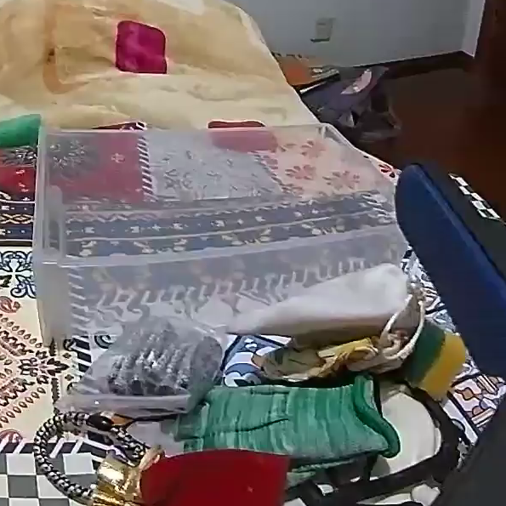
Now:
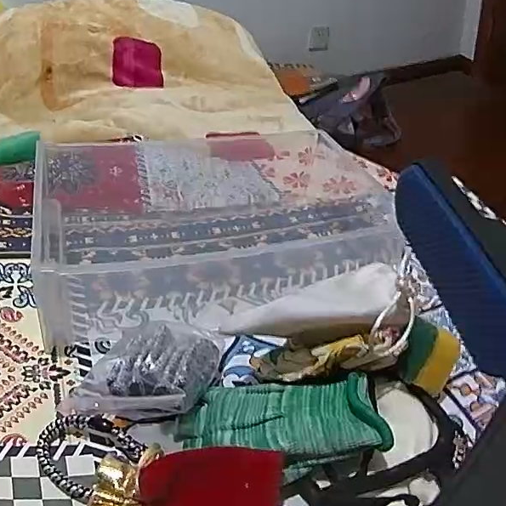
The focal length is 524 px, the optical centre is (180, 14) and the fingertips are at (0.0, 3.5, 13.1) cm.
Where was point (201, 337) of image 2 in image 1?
[205, 334]
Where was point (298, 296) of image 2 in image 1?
[307, 296]
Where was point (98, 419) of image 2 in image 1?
[97, 417]
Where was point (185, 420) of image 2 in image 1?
[187, 420]
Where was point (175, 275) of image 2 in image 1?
[178, 268]
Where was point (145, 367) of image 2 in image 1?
[147, 365]
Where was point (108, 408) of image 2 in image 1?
[108, 406]
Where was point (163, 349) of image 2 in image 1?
[166, 347]
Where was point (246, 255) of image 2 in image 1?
[250, 251]
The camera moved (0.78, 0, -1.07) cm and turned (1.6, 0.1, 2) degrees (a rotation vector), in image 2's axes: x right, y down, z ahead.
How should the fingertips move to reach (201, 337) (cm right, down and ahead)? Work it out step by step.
In image 1: (205, 334)
Lens distortion: too large to triangulate
Depth by eye ≈ 29.3 cm
Right of the camera ≈ 1.4 cm
Down from the camera ≈ 20.9 cm
Offset = (right, down, depth) - fingertips = (1.4, 20.9, 29.3) - (0.0, 3.5, 13.1) = (1.4, 17.4, 16.2) cm
Between the fingers? no
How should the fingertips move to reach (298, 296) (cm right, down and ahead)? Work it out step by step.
In image 1: (307, 296)
Lens distortion: too large to triangulate
Depth by eye ≈ 23.2 cm
Right of the camera ≈ 5.9 cm
Down from the camera ≈ 14.2 cm
Offset = (right, down, depth) - fingertips = (5.9, 14.2, 23.2) - (0.0, 3.5, 13.1) = (5.9, 10.7, 10.1) cm
Between the fingers? no
